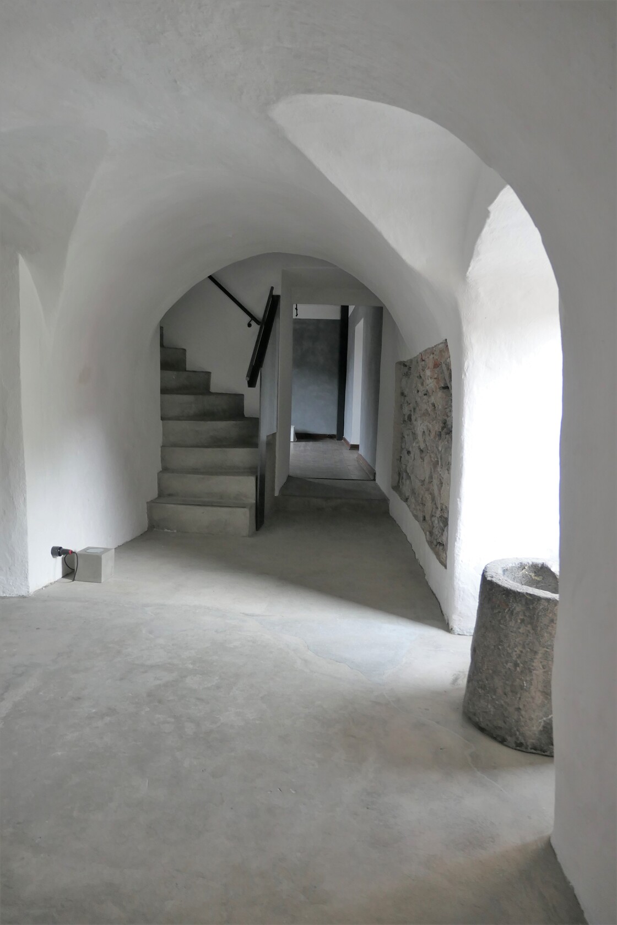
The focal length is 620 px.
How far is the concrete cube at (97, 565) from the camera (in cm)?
308.7
